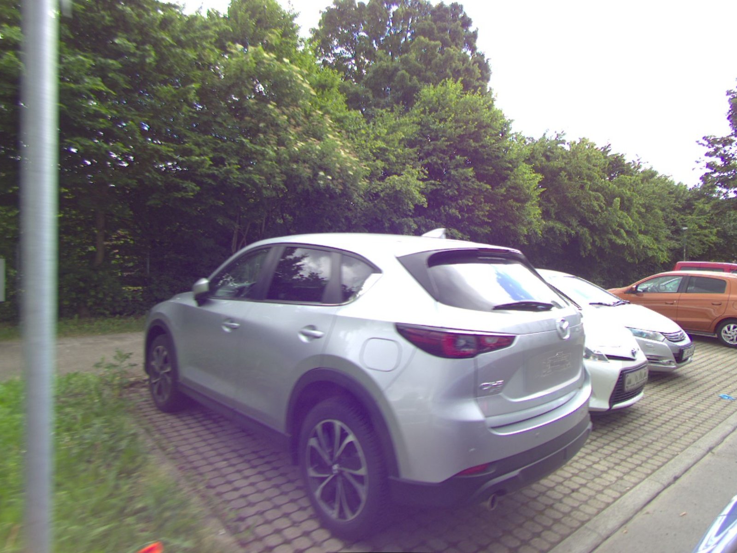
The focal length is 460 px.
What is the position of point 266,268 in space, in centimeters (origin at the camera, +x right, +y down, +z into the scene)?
(-77, -6, 346)

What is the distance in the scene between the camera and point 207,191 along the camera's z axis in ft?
29.8

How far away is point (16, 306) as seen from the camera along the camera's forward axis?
965 cm

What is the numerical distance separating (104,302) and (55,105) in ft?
31.1

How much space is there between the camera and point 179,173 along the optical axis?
8.91 meters

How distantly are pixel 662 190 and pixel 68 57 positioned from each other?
3369cm

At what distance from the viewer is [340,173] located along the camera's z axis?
1089 centimetres

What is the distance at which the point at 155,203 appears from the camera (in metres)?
10.4

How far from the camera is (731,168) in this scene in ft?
58.9

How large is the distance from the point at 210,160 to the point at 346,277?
796 centimetres

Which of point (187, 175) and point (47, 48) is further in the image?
point (187, 175)

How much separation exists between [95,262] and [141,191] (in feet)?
10.6

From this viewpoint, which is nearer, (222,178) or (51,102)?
(51,102)

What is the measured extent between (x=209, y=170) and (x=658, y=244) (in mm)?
24487

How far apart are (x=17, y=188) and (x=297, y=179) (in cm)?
567

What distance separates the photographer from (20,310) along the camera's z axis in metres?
9.75

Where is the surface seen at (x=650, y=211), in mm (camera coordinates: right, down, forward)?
(16620, -3706, 26501)

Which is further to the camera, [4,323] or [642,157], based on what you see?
[642,157]

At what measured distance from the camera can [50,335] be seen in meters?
7.97

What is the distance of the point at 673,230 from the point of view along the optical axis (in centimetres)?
3002

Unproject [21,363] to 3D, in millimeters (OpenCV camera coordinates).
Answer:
(-4184, 1010, 5645)

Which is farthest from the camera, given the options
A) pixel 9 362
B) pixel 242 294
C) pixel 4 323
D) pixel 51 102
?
pixel 4 323

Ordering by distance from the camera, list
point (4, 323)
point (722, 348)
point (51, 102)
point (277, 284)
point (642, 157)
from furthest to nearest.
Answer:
point (642, 157) → point (4, 323) → point (722, 348) → point (277, 284) → point (51, 102)
